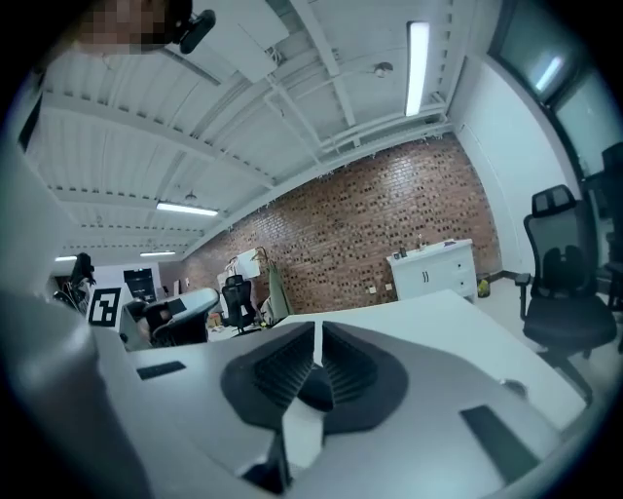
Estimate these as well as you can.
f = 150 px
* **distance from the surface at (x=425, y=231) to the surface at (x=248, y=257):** 2.8m
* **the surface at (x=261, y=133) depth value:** 1.6m
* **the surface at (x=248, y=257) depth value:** 2.5m
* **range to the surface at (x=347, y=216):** 2.2m
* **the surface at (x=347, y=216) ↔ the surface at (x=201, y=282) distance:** 4.9m
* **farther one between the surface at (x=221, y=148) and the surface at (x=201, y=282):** The surface at (x=201, y=282)
